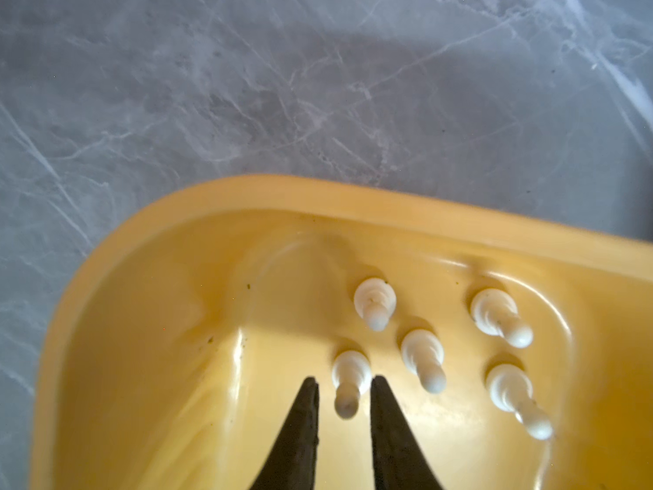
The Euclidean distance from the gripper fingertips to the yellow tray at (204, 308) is 5.5 centimeters.
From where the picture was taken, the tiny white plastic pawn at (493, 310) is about 10.2 centimeters away.
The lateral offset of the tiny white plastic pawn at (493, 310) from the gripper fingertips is 5.2 centimeters to the right.
